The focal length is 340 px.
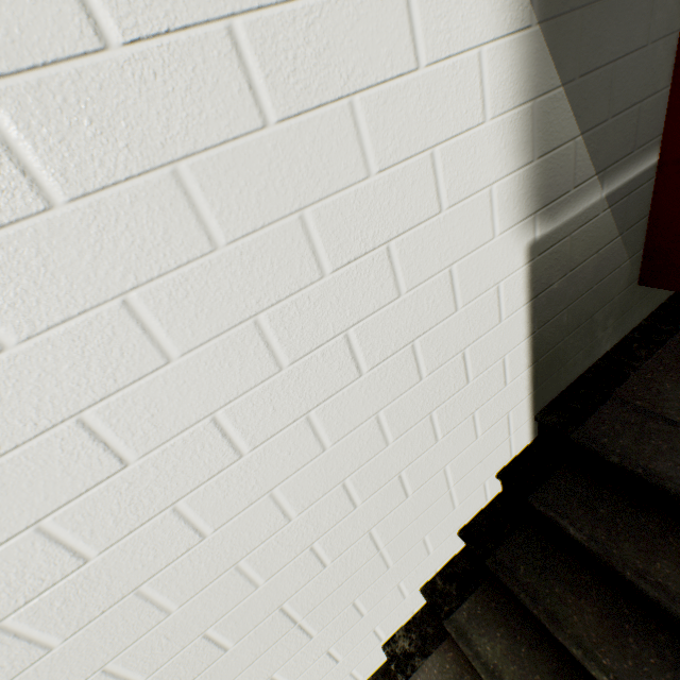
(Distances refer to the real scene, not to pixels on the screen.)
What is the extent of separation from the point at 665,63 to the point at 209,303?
1.81m

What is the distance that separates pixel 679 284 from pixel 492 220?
4.12 ft

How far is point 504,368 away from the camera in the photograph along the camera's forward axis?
140 centimetres

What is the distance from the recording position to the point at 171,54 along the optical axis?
56 centimetres

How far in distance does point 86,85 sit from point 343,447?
3.33ft

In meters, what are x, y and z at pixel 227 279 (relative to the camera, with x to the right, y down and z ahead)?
(-0.24, -0.13, 0.73)

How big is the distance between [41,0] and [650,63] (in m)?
1.75

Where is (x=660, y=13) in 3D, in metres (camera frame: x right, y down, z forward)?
(1.07, -1.09, 1.13)

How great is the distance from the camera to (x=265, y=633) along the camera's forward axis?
121cm

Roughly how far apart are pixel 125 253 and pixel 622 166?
173 centimetres

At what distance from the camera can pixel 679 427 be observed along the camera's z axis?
1423 mm

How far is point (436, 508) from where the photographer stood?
152 centimetres

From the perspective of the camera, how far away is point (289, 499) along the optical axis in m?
1.05

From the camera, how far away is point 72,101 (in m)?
0.53

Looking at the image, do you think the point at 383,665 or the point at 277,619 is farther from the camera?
the point at 383,665

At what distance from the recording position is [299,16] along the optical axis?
2.08 feet

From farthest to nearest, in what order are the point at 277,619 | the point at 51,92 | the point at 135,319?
the point at 277,619, the point at 135,319, the point at 51,92

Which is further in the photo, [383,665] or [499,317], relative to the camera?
[383,665]

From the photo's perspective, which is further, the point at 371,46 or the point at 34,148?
the point at 371,46

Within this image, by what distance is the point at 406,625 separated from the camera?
5.73ft

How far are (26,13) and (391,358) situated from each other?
98 centimetres

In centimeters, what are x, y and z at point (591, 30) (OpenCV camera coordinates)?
(74, -92, 101)

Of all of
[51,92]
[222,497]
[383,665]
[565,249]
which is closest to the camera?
[51,92]
